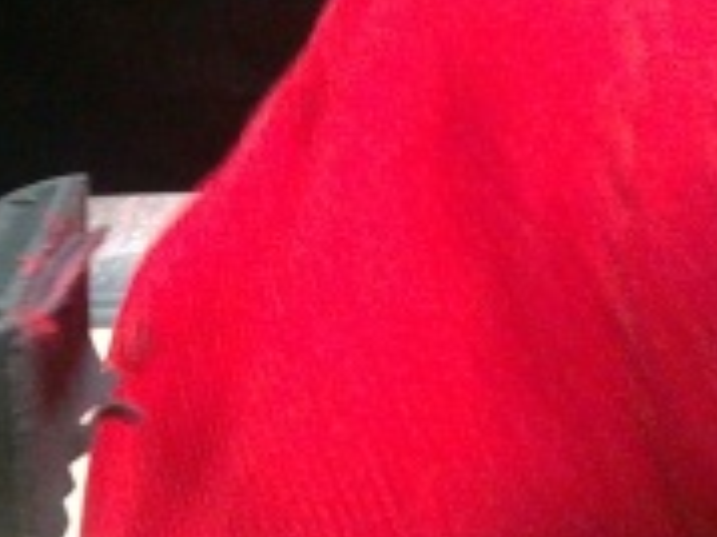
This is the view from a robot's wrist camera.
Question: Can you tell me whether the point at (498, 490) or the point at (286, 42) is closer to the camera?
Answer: point at (498, 490)

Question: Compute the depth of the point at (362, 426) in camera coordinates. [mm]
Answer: 79

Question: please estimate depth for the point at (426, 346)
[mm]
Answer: 79

